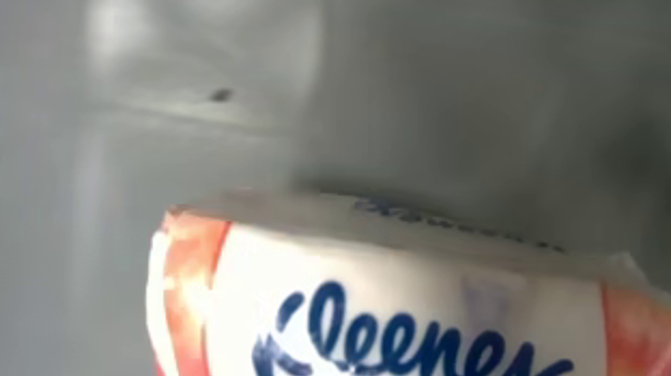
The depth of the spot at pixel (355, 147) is 114 mm.
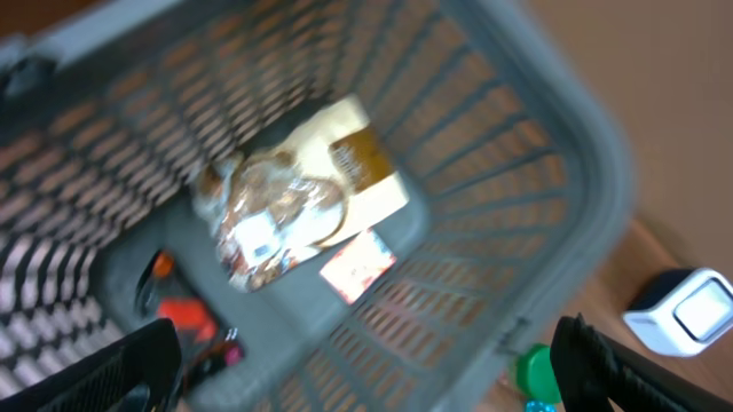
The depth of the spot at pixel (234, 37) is 276 mm.
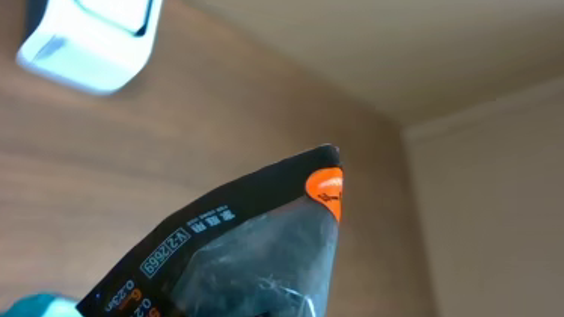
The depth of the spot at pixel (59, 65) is 400 mm.
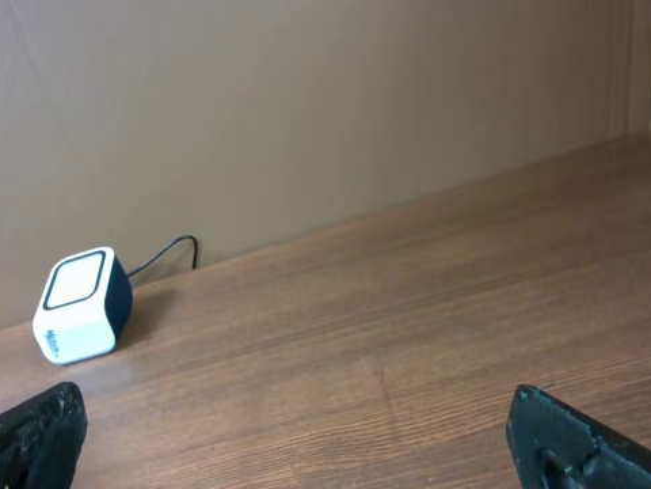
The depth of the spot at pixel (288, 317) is 464 mm.
